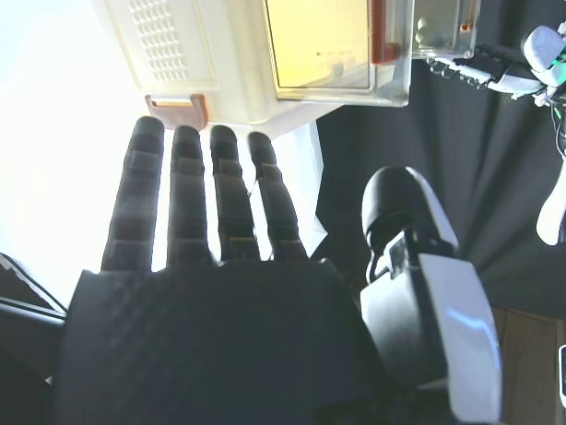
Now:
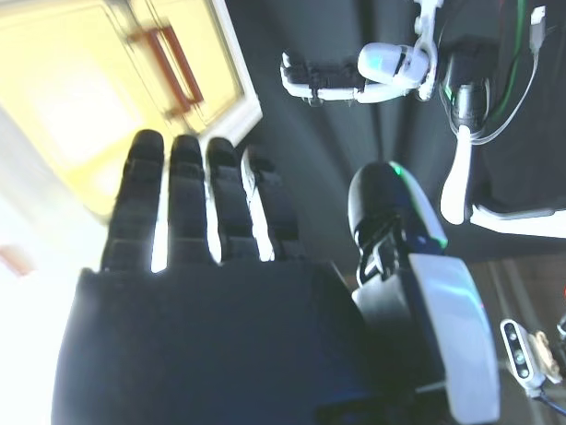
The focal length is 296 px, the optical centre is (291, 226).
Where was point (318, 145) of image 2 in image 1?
[418, 145]
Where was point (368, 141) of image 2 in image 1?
[470, 154]
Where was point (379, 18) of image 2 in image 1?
[521, 33]
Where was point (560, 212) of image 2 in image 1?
out of view
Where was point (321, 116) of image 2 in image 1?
[430, 117]
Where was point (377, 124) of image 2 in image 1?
[486, 139]
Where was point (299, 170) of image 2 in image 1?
[391, 164]
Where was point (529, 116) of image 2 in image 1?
out of view
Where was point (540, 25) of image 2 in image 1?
out of view
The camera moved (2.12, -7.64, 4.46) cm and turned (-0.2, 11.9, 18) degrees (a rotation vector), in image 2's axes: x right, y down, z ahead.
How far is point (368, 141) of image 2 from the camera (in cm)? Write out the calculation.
Match in image 1: (470, 154)
Lens distortion: too large to triangulate
Depth ≈ 78.4 cm
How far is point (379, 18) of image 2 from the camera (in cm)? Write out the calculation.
Match in image 1: (521, 33)
Lens distortion: too large to triangulate
Depth ≈ 60.1 cm
